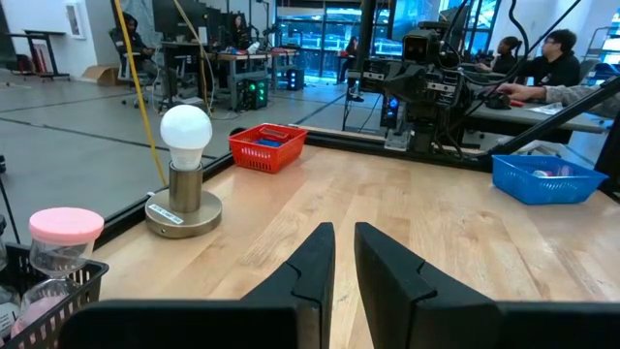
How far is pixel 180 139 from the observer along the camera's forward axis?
0.358m

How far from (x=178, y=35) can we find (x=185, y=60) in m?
0.285

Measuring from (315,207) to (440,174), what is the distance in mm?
310

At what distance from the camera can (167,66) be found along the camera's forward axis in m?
3.710

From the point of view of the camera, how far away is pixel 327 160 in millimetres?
687

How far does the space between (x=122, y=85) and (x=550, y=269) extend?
20.104 ft

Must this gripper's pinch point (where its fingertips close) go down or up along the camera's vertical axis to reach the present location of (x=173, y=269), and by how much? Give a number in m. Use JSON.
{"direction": "down", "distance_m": 0.080}

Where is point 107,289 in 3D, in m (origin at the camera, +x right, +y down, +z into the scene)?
(-0.203, 0.110, 0.306)

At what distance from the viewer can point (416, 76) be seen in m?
0.515

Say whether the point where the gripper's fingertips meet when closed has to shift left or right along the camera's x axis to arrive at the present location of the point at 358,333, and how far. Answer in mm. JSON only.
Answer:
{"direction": "right", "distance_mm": 31}

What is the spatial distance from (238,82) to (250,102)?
28.6 centimetres

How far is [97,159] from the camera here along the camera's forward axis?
9.000 feet

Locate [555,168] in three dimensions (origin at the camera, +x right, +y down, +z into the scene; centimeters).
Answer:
(47.5, -1.9, 60.7)

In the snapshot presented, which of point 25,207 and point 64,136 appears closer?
point 25,207

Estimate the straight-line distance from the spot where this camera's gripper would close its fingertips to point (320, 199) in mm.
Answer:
408

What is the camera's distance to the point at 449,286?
63mm

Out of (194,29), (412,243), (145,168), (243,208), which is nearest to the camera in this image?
(412,243)

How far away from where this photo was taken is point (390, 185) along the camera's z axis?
585 millimetres

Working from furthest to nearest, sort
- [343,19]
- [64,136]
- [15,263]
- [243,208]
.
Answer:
1. [343,19]
2. [64,136]
3. [243,208]
4. [15,263]

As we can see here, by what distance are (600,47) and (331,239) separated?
5305mm

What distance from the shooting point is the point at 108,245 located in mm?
368

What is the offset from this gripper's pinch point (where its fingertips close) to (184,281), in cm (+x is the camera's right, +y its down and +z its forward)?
(-14.3, 8.8, 21.4)

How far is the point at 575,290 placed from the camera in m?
0.349

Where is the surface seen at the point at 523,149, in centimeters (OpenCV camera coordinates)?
(47.6, -6.4, 70.2)

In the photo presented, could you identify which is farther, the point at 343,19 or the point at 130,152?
the point at 343,19

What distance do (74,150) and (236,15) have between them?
2.454 metres

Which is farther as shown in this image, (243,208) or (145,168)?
(145,168)
